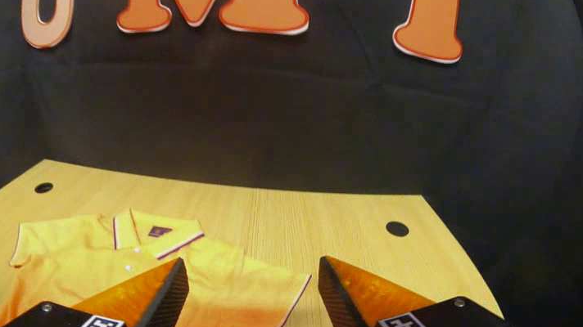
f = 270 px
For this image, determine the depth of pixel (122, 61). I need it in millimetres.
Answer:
399 millimetres
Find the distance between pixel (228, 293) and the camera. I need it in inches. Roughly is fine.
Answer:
12 inches
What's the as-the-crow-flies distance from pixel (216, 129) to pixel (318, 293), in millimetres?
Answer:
383 millimetres
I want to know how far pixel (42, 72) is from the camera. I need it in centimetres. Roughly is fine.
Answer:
38 centimetres
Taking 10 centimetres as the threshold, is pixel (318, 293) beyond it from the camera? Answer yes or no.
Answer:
yes
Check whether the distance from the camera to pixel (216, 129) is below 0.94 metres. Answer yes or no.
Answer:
yes
